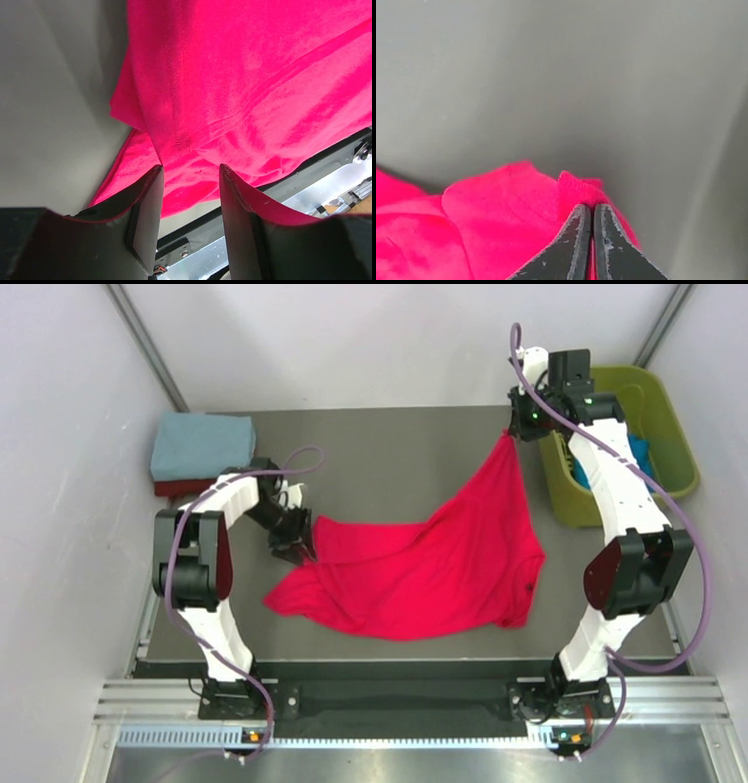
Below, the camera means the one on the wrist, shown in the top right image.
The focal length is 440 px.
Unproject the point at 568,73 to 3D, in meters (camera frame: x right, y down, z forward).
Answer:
(0.006, -0.057, 0.382)

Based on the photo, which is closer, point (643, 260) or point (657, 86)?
point (643, 260)

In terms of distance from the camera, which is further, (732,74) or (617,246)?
(732,74)

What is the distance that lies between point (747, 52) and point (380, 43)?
31.7cm

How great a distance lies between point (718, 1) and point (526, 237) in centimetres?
25.4

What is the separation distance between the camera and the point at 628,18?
37.6 centimetres

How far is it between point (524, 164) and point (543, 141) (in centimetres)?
2.6

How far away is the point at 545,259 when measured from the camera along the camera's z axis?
3.81 inches

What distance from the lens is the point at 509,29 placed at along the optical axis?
388 mm

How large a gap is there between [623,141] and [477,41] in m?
0.153

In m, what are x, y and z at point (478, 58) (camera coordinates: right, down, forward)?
(-0.071, -0.070, 0.391)

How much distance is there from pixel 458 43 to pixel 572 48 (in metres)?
0.099

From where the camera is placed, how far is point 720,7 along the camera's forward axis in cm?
36.7

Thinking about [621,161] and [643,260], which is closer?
[643,260]

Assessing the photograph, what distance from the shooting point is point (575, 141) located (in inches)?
15.01

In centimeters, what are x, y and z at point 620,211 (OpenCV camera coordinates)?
(5.1, 6.1, 37.7)

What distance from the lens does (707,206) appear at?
1.208ft

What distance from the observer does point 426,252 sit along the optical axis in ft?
1.249

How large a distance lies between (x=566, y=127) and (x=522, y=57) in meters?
0.071

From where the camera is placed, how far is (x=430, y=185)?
1.302ft

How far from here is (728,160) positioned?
366 mm
